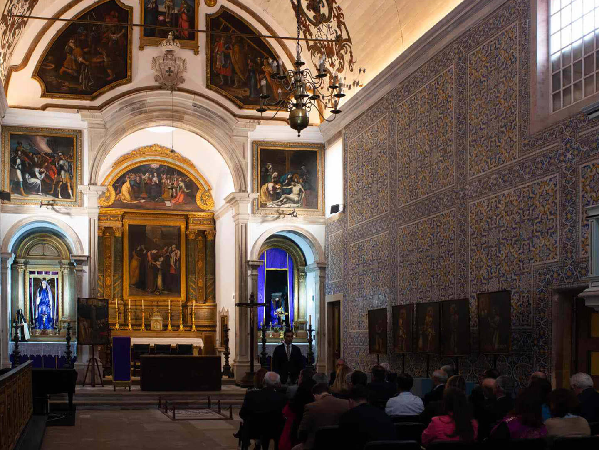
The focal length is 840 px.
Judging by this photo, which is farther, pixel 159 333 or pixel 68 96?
pixel 159 333

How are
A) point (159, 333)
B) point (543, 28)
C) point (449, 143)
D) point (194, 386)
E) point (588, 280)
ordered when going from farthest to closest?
point (159, 333) → point (194, 386) → point (449, 143) → point (543, 28) → point (588, 280)

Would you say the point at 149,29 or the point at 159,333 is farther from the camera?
the point at 159,333

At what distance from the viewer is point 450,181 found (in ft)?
51.1

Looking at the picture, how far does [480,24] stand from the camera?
14674 mm

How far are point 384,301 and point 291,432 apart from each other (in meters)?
9.86

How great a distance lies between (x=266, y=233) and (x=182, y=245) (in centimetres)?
649

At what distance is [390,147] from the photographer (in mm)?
18477

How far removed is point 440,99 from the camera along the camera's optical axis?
16141 millimetres

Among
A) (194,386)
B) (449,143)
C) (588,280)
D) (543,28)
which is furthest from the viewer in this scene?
(194,386)

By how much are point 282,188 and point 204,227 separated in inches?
256

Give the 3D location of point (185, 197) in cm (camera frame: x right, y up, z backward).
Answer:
(-397, 96, -2941)

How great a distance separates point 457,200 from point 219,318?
1434 cm

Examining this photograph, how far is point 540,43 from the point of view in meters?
12.7

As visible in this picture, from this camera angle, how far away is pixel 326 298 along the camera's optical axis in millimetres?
22993

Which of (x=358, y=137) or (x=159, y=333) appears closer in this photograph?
(x=358, y=137)

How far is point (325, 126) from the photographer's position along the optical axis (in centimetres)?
2296

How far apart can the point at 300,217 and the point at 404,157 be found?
6.09 meters

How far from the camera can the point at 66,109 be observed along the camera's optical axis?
22.3 meters

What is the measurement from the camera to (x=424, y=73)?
16940 millimetres

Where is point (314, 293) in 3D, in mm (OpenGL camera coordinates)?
(430, -1978, -24481)

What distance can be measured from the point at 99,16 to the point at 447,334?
43.3 ft

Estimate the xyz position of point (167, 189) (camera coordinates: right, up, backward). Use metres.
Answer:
(-4.46, 1.21, -28.62)
